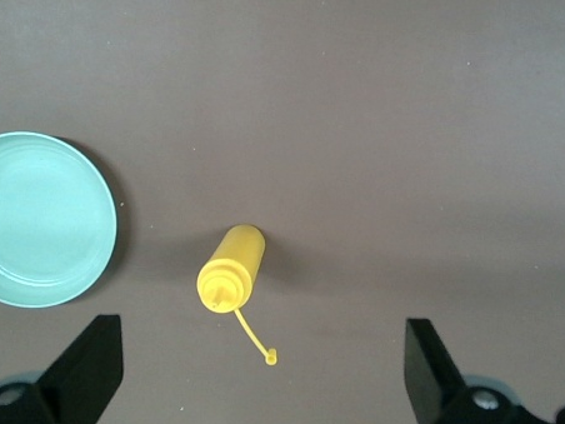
Operator: How far must the fingertips go to be at the yellow squeeze bottle seen at [225, 282]?
Robot: 25.1 cm
